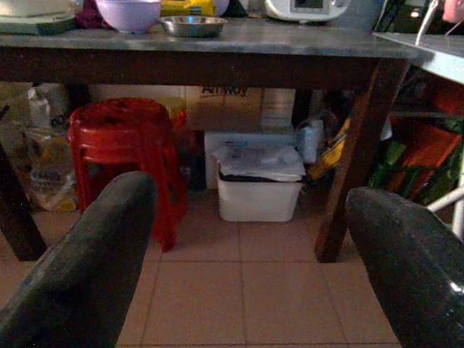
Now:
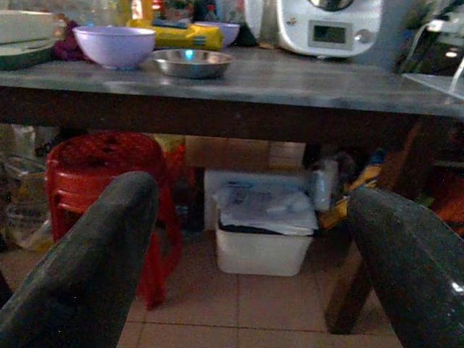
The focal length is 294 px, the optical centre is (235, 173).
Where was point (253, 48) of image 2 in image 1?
[243, 17]
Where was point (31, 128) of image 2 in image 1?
[46, 101]
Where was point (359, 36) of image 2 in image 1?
[334, 1]
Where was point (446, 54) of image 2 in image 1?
[411, 15]
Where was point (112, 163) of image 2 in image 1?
[126, 120]
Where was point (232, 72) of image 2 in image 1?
[226, 33]
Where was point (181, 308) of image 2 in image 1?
[190, 249]
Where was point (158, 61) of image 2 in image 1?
[165, 23]
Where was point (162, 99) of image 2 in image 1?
[171, 55]
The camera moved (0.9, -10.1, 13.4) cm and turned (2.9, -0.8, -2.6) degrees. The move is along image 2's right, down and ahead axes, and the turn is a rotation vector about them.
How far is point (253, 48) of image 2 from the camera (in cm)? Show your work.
Match in image 1: (243, 17)
Lens distortion: small
Corrected for the turn = (243, 17) rotated by (-2.9, 0.8, 2.6) degrees = (253, 36)
Parallax in y = 36 - 48 = -12 px
Pixels from centre = 36 - 173 = -137 px
Depth = (focal length * move down - pixels from centre * move ahead) / parallax = (294 * (-10.1) - (-137) * 13.4) / (-12) = (-2969.4 - (-1835.8)) / (-12) = -1133.6 / (-12) = 94.5 cm
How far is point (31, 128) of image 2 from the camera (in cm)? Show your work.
Match in image 1: (46, 101)
Lens distortion: small
Corrected for the turn = (46, 101) rotated by (-2.9, 0.8, 2.6) degrees = (57, 109)
Parallax in x = 57 - 31 = 26 px
Pixels from centre = 57 - 235 = -178 px
Depth = (focal length * move right - pixels from centre * move ahead) / parallax = (294 * 0.9 - (-178) * 13.4) / 26 = (264.6 - (-2385.2)) / 26 = 2649.8 / 26 = 101.9 cm
